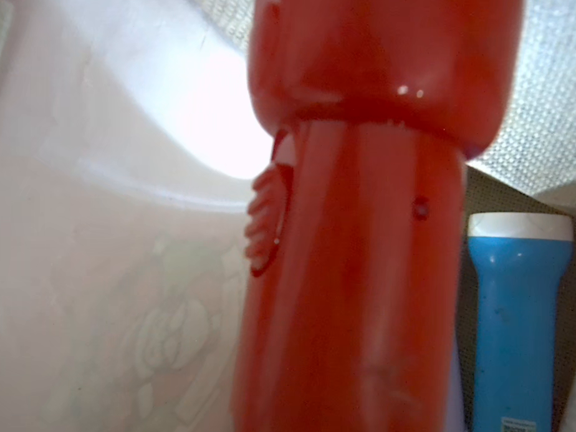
Tell me the distance from the viewpoint to the blue flashlight at pixel (515,350). (Unit: m) Reply in plain English.
0.191 m or so.
Tell me the distance from the viewpoint to the red flashlight at pixel (353,245). (Unit: m) Reply in plain English.
0.059 m or so.
Tell me the distance from the viewpoint to the point at (49,85). (Unit: m) Reply in plain English.
0.111 m or so.
Tell me the distance from the viewpoint to the point at (10,204). (Unit: m) Reply in plain English.
0.117 m or so.
